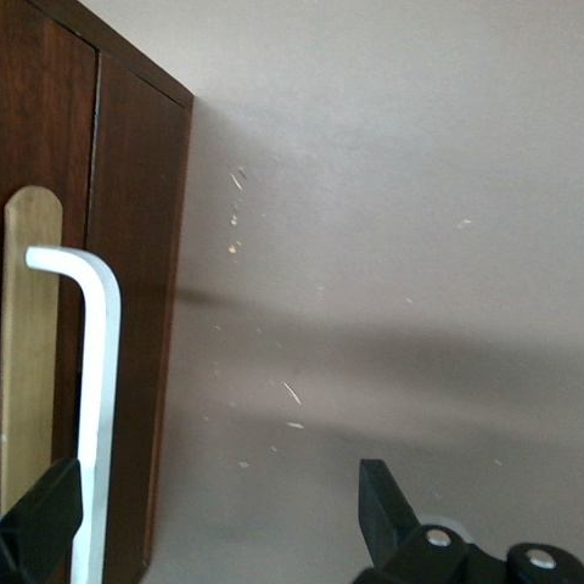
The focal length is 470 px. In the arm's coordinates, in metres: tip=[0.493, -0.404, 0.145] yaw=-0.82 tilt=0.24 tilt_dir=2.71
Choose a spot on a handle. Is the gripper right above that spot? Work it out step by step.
Handle: at (85, 268)
Where the gripper would land: (286, 350)
Offset right in the picture: about -0.044 m
Offset up in the picture: about 0.073 m
Picture right, in the arm's axes = (cos(yaw), sin(yaw)) = (cos(-0.82), sin(-0.82)) = (0.682, -0.731)
Picture up, in the arm's axes = (-sin(yaw), cos(yaw)) = (0.731, 0.682)
Move = offset right * picture right + offset up * picture up = -0.044 * (0.682, -0.731) + 0.073 * (0.731, 0.682) = (0.023, 0.082) m
Goal = tip + move = (0.493, -0.404) + (0.023, 0.082) = (0.516, -0.322) m
Distance to move = sqrt(0.023^2 + 0.082^2) = 0.085 m
Lined up (within 0.02 m)? 0.085 >= 0.02, so no
